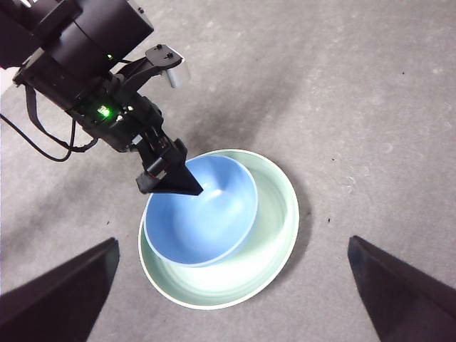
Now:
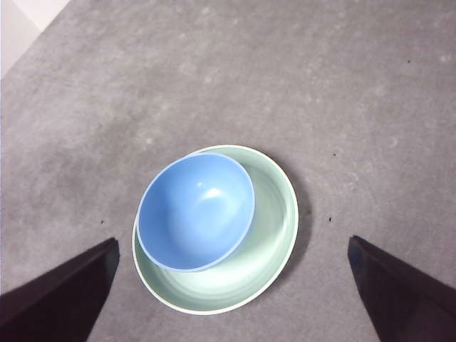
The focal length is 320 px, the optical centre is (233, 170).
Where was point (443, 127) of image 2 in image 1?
[436, 134]
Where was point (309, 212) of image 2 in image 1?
[309, 213]
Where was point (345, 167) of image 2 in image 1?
[344, 171]
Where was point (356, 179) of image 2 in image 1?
[354, 183]
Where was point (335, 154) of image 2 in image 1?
[333, 159]
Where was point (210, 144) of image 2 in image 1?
[214, 148]
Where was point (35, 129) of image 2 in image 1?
[42, 134]
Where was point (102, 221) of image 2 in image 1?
[108, 222]
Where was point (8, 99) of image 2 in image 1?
[16, 105]
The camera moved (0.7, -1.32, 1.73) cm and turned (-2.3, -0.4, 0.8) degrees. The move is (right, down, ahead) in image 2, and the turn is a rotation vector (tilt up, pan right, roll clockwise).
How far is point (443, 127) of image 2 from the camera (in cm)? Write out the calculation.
Match in image 1: (436, 134)
Lens distortion: small
With the camera's turn undone = (436, 134) rotated by (2.3, 0.4, -0.8) degrees = (440, 118)
Shift in y = 118 - 127 = -9 px, too small to triangulate
Estimated depth ≈ 36.2 cm
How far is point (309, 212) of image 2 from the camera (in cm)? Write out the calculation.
Match in image 1: (309, 213)
Lens distortion: small
With the camera's turn undone = (309, 213) rotated by (2.3, 0.4, -0.8) degrees = (312, 199)
Shift in y = 199 - 212 = -13 px
Pixels from centre = 199 - 170 = 29 px
Depth = (focal length * move down - pixels from centre * move ahead) / shift = (320 * (-1.32) - 29 * 1.73) / (-13) = (-422.4 - 50.17) / (-13) = -472.57 / (-13) = 36.4 cm
